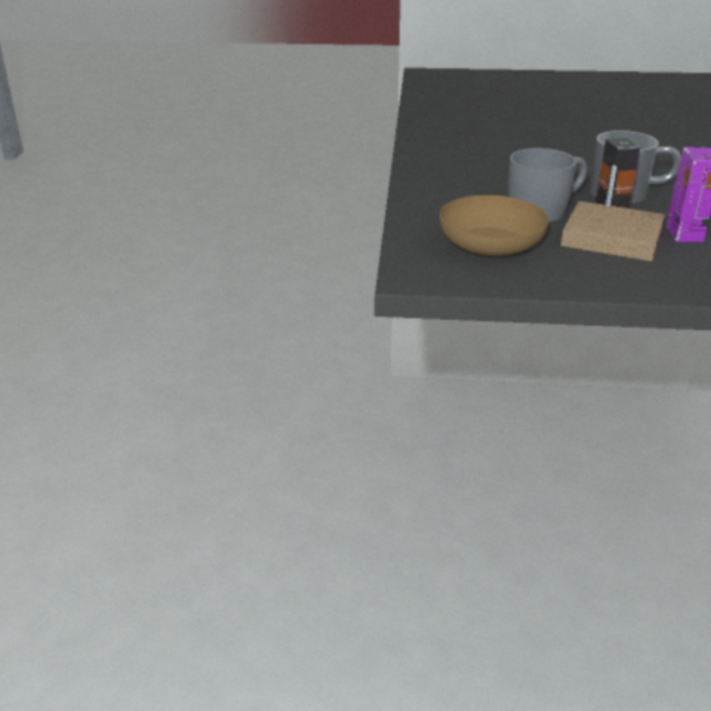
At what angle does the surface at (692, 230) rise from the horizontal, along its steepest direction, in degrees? 90
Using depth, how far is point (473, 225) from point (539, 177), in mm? 104
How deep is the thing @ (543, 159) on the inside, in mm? 67
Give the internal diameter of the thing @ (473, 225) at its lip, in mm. 130
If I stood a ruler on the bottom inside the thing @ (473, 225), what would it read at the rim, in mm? 34
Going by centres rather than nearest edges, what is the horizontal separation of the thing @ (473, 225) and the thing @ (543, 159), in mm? 133
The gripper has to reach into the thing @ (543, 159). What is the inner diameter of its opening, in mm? 79
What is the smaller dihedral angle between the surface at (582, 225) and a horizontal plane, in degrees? 2
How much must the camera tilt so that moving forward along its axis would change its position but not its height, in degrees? 33
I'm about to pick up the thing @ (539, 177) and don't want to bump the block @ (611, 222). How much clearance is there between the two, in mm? 12
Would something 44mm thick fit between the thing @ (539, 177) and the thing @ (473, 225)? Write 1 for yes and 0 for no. 0
